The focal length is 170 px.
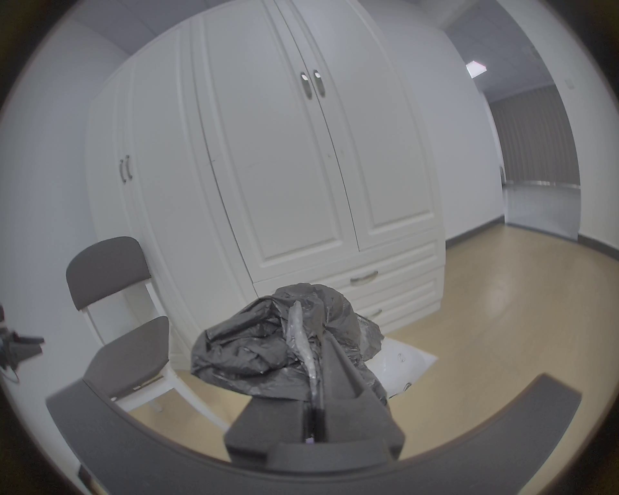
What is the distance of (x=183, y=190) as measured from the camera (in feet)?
1.566

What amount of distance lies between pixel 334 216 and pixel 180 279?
0.636 metres

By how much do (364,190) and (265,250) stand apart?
0.391 m

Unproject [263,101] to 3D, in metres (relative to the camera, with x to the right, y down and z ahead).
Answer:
(-0.152, -0.480, 0.426)

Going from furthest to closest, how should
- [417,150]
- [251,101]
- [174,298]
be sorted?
[174,298]
[417,150]
[251,101]

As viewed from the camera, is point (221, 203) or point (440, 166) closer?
point (221, 203)

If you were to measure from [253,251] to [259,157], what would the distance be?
12.17 inches

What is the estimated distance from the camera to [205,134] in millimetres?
437

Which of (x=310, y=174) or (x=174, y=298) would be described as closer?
(x=310, y=174)

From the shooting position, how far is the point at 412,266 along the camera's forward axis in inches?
24.01

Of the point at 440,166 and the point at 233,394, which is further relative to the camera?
the point at 440,166

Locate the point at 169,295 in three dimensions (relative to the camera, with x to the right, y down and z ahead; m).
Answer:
(-0.597, 0.202, 0.568)

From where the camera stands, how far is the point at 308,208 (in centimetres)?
53.1

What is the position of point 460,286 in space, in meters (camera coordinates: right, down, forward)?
(0.909, 0.231, 0.776)

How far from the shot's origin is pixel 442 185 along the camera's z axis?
109.1cm

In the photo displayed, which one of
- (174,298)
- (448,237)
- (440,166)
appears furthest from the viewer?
(448,237)

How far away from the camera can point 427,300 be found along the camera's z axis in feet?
2.172

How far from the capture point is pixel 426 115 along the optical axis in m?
0.934

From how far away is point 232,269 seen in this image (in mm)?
562

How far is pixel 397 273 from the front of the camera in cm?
61.2

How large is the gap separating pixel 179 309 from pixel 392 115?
3.767 ft

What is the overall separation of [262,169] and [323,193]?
210mm

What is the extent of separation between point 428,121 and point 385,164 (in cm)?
108.7
